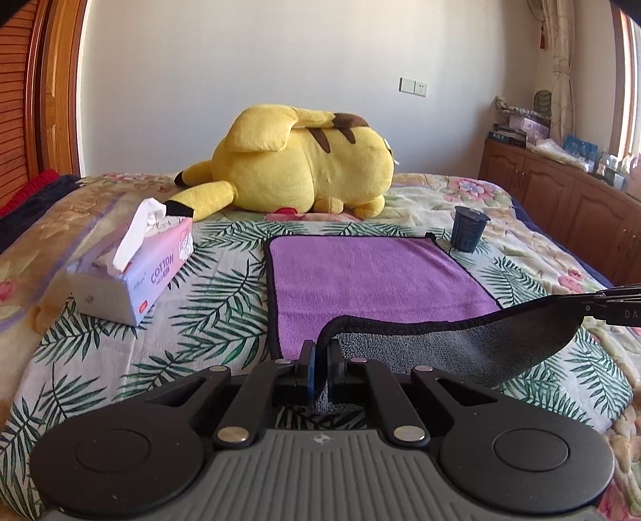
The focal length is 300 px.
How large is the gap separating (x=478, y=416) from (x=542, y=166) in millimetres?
1571

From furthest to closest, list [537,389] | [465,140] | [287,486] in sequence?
[465,140], [537,389], [287,486]

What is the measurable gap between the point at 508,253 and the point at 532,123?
51.03 inches

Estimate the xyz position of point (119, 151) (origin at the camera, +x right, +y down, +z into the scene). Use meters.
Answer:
(-1.067, -0.661, 1.184)

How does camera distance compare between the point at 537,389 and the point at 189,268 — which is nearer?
the point at 537,389

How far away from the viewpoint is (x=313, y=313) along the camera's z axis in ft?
0.885

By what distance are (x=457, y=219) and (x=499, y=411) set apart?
432 mm

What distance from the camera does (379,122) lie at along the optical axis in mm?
1377

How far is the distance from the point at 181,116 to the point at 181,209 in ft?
3.704

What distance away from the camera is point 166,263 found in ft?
0.893

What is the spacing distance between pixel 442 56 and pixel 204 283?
5.561ft

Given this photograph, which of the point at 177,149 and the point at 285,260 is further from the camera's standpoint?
the point at 177,149

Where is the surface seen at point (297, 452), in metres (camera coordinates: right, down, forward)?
(-0.006, 0.036, 0.054)

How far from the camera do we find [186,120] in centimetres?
119.8

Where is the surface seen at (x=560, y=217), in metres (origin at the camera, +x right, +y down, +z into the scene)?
(1.088, -0.275, 1.027)

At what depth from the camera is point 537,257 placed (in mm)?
529

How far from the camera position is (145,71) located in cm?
99.5

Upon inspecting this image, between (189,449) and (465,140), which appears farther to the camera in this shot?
(465,140)

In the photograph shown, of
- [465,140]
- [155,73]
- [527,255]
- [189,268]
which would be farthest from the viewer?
[465,140]

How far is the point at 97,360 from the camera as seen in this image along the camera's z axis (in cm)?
18.5

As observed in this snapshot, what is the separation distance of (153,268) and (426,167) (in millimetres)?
1623

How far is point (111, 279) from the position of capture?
0.201 meters

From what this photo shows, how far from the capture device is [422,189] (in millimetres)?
793
